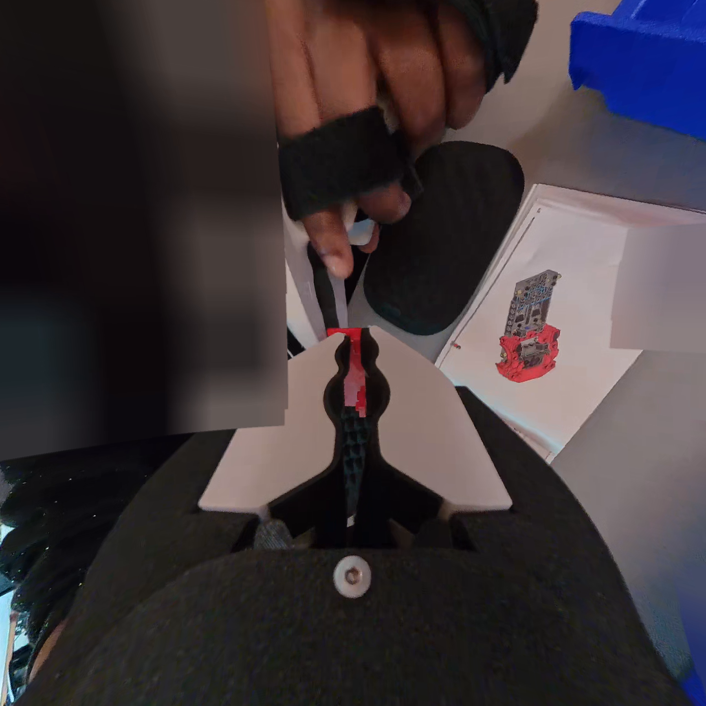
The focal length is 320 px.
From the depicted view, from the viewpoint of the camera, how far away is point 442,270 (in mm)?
302

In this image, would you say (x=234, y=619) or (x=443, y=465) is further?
(x=443, y=465)

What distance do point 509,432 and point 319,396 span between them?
5.1cm

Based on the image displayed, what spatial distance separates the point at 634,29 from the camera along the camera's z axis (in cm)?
15.7

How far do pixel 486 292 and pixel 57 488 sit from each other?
1.529ft

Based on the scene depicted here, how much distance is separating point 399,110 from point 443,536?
132mm

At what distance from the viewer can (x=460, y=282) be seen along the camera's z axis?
29.8cm

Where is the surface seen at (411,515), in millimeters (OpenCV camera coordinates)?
(13, 35, 68)

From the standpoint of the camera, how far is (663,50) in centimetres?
15.7

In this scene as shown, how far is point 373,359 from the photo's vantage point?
4.31 inches

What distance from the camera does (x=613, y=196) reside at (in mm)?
236

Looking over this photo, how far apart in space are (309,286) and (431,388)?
8.0cm

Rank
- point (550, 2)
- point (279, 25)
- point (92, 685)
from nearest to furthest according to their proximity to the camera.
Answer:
point (92, 685) → point (279, 25) → point (550, 2)

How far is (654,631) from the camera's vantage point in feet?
0.698

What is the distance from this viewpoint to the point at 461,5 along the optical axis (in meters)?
0.091

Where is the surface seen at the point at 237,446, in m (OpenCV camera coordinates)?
(-0.028, 0.023, 0.077)

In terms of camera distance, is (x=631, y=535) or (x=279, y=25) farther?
(x=631, y=535)
